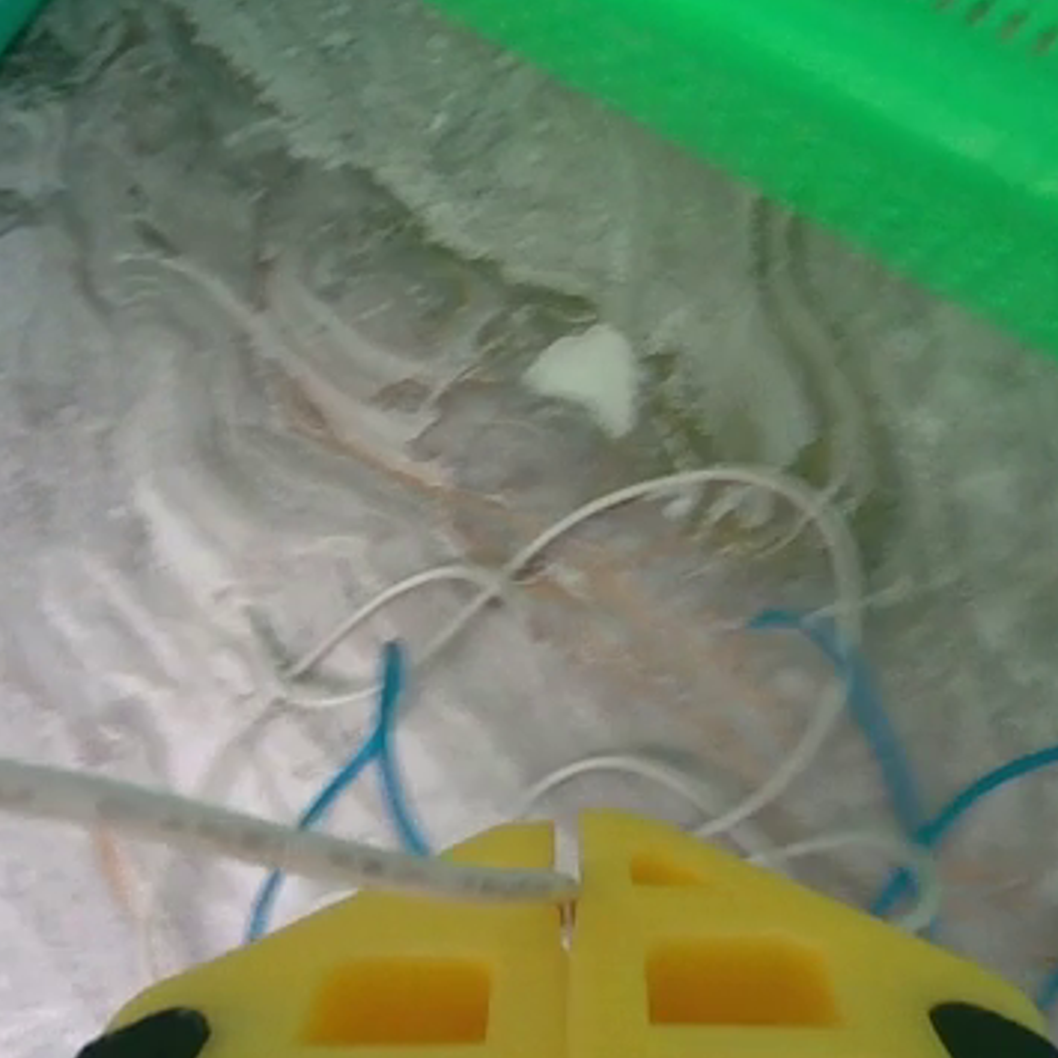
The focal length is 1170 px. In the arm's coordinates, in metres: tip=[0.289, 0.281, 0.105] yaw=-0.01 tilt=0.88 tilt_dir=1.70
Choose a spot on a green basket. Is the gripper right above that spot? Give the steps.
Green basket: at (1035, 4)
Spot straight below the gripper: (663, 917)
Gap right in the image ≈ 0.076 m
Gap up in the image ≈ 0.152 m
Image right, in the arm's axes = (cos(yaw), sin(yaw)) = (cos(-0.01), sin(-0.01)) = (1.000, -0.010)
Image up, in the arm's axes = (-sin(yaw), cos(yaw)) = (0.010, 1.000)
Move = gap right × image right + gap up × image up = 0.076 × (1.000, -0.010) + 0.152 × (0.010, 1.000) = (0.078, 0.151) m
Goal = tip + move = (0.289, 0.281) + (0.078, 0.151) = (0.367, 0.432) m
Length of the move = √(0.078² + 0.151²) = 0.170 m
Lined up (within 0.02 m)? 0.170 ≥ 0.02, so no
